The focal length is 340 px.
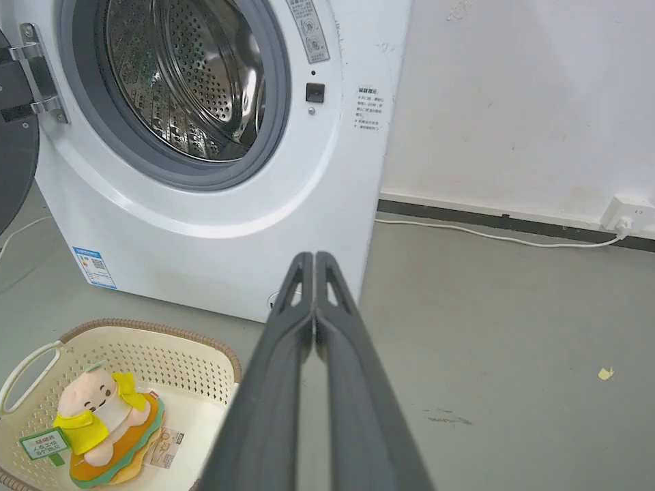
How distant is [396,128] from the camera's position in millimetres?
913

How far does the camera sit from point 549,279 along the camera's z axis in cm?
87.7

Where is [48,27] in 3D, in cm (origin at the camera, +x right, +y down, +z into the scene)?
(-37.7, -29.6, 41.0)

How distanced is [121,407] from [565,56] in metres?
1.088

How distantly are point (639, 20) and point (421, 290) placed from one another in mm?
727

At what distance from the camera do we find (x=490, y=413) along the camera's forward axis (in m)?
0.599

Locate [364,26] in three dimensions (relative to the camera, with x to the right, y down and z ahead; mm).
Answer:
(38, -222, 336)

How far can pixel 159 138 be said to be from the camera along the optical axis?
55.9 centimetres

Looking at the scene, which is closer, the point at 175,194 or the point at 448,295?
the point at 175,194

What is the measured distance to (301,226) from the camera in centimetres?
50.2

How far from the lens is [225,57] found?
70.7cm

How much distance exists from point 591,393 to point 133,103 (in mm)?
981

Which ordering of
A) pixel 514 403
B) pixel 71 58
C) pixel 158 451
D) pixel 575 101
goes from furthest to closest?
pixel 575 101, pixel 514 403, pixel 158 451, pixel 71 58

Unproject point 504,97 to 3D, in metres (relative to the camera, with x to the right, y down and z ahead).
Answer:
(0.428, -0.359, 0.823)

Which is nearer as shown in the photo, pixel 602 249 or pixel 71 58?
pixel 71 58

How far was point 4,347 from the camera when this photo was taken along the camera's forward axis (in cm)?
61.5

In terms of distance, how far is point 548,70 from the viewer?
2.537 ft

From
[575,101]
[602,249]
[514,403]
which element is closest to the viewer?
[514,403]

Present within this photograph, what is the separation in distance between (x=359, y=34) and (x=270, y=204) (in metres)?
0.257

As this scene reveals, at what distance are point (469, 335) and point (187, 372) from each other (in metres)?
0.566

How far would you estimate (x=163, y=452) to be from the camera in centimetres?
49.4

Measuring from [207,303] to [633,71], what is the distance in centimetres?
105.5

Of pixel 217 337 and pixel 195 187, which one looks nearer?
pixel 195 187
